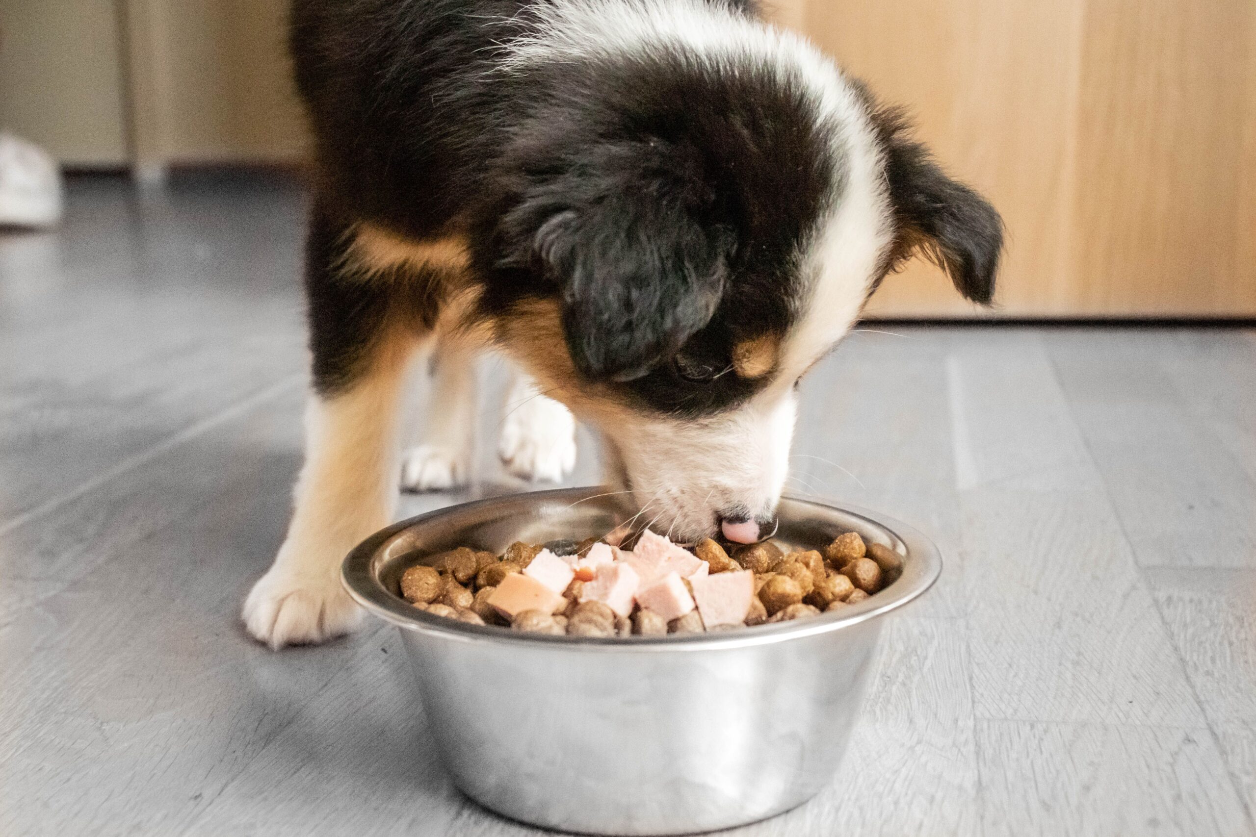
Find the distance between the bowl rim and the camera. In centimeters, please. Just the number.
Answer: 54.0
Given the pink ham cube near column 524, row 596 and the spot at column 548, row 526, return the one closer to the camera.
Answer: pink ham cube near column 524, row 596
For this image, determine the depth of the spot at column 548, row 72. In centimeters, please. Just the number.
Answer: 63.8
